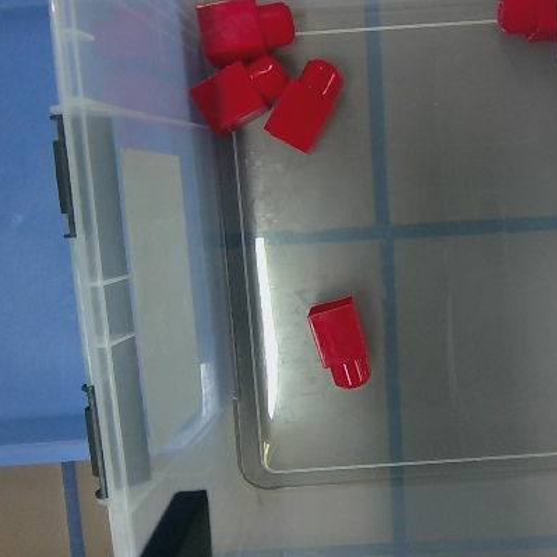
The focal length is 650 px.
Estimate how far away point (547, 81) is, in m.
0.427
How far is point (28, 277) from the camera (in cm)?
45.2
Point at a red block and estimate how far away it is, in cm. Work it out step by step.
Location: (335, 323)
Edge pixels: (329, 303), (353, 387)
Span in the image = sqrt((353 - 329)**2 + (387 - 303)**2) = 87 px
Physical span ~ 5.7 cm
Distance from the camera = focal length * physical span / span in the image = 650 * 5.7 / 87 = 42.6 cm
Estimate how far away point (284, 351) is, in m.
0.451
